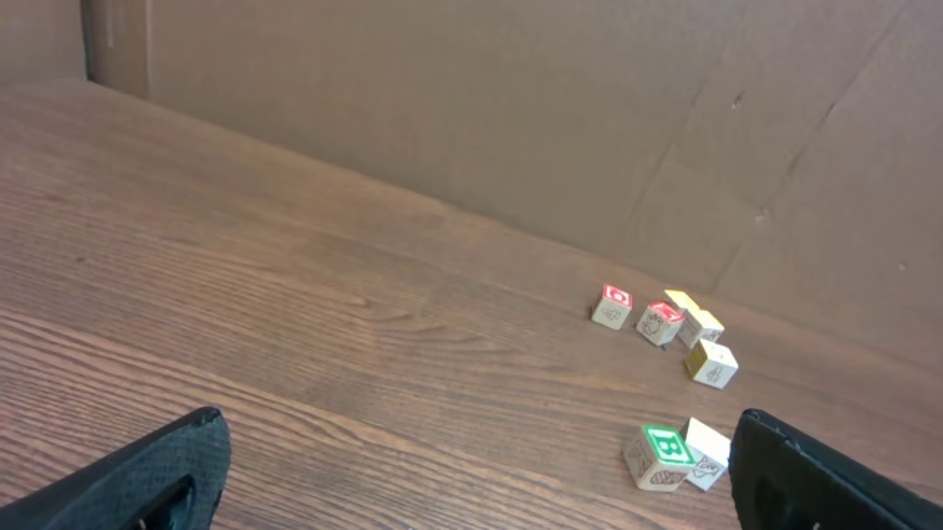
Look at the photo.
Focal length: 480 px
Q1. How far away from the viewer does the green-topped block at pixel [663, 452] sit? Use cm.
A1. 31.1 centimetres

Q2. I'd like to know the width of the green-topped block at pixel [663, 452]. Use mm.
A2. 40 millimetres

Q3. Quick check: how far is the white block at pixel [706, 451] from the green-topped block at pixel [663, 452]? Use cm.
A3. 3.8 centimetres

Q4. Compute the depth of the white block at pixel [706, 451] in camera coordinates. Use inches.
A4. 12.8 inches

